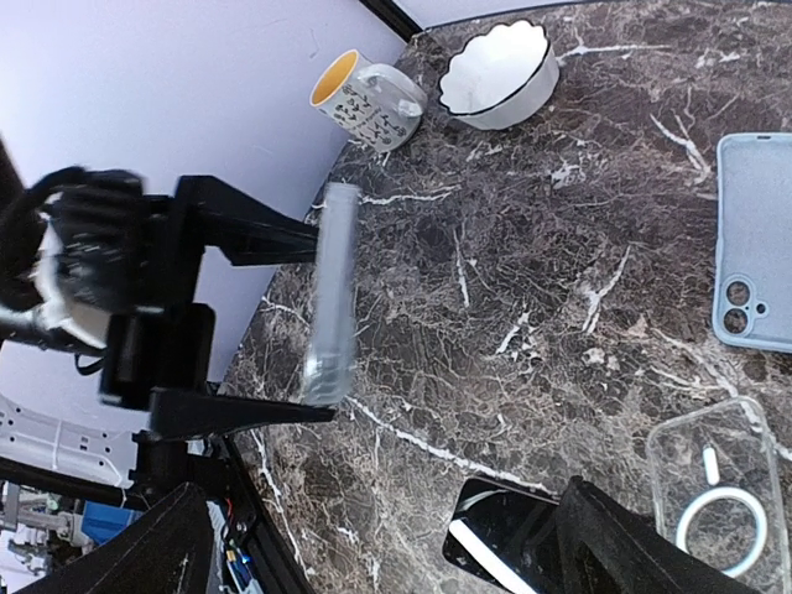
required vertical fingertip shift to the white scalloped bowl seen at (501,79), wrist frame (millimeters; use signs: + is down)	-126
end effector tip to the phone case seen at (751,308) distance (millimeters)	244
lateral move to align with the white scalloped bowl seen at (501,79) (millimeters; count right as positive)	126
